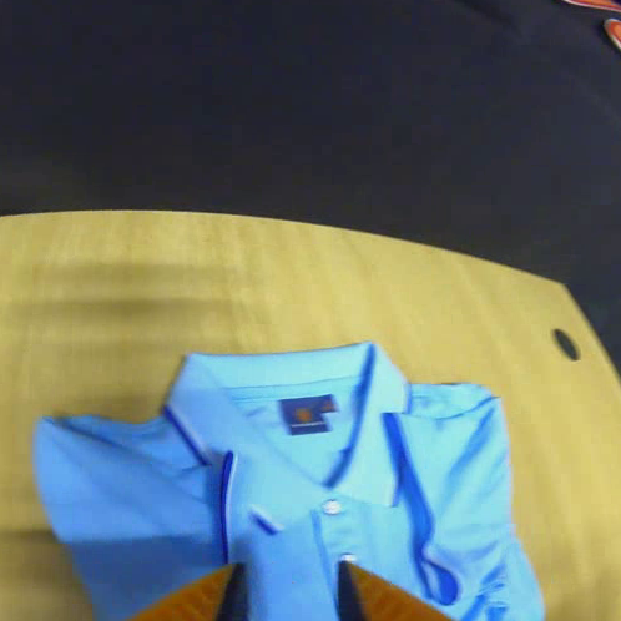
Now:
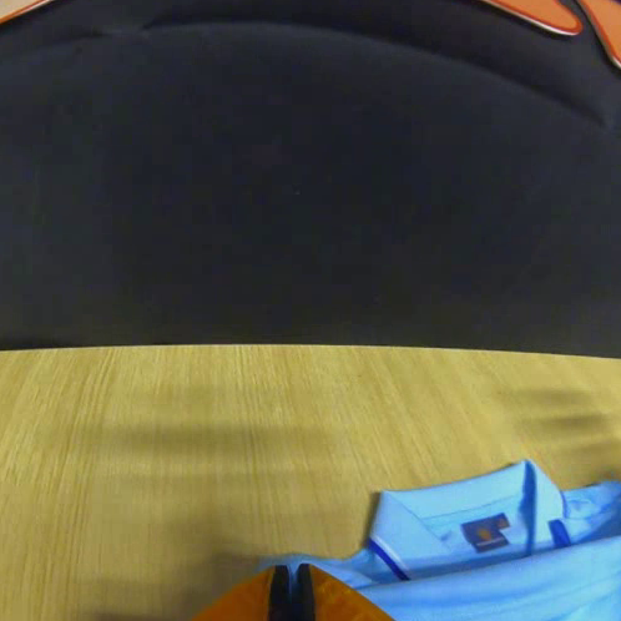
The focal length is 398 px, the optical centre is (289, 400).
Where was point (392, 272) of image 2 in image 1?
[242, 136]
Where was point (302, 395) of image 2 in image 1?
[136, 259]
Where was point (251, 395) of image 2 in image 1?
[84, 259]
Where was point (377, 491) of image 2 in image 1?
[185, 355]
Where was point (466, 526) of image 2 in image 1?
[284, 404]
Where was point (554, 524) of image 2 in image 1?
[388, 416]
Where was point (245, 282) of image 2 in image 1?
[87, 147]
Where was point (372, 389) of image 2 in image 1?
[213, 256]
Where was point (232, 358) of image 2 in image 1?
[78, 224]
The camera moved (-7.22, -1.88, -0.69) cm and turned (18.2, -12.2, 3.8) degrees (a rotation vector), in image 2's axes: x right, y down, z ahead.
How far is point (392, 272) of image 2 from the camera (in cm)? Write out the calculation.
In image 1: (242, 136)
Lens distortion: too large to triangulate
Estimated depth ≈ 29.6 cm
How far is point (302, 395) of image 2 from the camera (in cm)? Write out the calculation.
In image 1: (136, 259)
Lens distortion: too large to triangulate
Estimated depth ≈ 33.2 cm
